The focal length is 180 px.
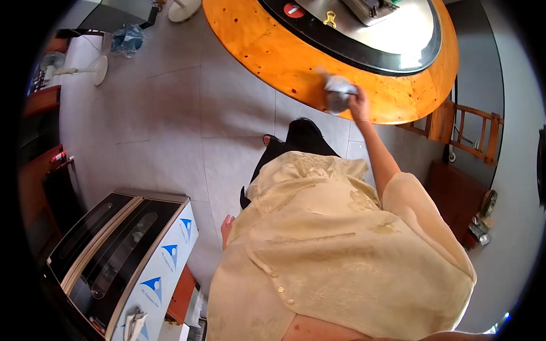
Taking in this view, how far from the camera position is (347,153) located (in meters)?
1.369

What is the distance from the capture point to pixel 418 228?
0.523 feet

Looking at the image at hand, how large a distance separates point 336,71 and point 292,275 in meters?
0.599

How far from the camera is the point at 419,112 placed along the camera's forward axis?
1.897 feet

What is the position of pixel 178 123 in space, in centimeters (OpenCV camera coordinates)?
(-86.8, -37.9, 122.0)

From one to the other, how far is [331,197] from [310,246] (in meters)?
0.081

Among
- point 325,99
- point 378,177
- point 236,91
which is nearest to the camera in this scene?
point 378,177

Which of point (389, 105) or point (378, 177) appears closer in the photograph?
point (378, 177)

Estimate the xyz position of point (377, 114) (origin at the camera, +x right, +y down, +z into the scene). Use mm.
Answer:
(365, -213, 591)

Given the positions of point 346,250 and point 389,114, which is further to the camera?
point 389,114

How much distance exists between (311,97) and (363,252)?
1.690 feet

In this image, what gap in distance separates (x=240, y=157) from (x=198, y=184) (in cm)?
48.3

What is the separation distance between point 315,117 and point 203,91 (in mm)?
889

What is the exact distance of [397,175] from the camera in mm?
335

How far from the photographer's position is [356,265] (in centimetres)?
15.8

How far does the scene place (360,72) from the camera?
0.522 meters

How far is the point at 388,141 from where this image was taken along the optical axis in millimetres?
1367

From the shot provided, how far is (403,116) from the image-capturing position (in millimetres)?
590

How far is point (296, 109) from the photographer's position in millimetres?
1251

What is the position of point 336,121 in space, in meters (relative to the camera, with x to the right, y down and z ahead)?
(0.413, -0.379, 1.314)

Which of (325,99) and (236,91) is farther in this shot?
(236,91)

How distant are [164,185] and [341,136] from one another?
5.381ft

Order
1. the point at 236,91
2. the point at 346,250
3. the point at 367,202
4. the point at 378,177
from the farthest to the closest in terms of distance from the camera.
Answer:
the point at 236,91
the point at 378,177
the point at 367,202
the point at 346,250
